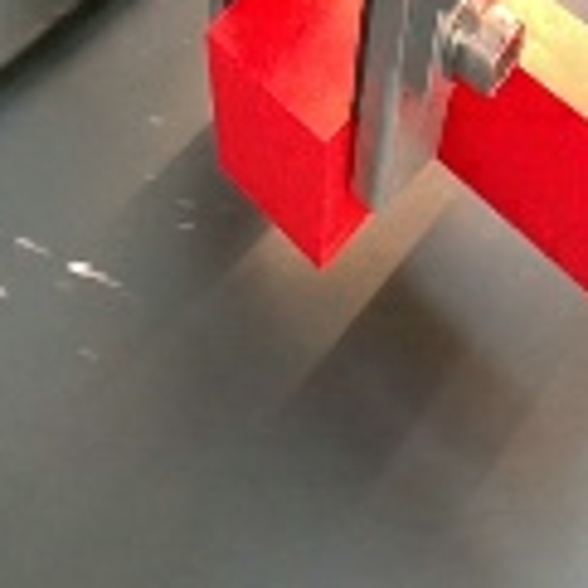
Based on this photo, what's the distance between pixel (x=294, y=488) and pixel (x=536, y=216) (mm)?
75 millimeters

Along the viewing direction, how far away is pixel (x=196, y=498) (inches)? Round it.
7 inches

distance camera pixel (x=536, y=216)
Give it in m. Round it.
0.15 meters

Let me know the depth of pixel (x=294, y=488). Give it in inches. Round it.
7 inches

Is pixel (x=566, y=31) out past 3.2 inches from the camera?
yes

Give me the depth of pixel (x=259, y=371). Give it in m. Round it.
0.20 meters

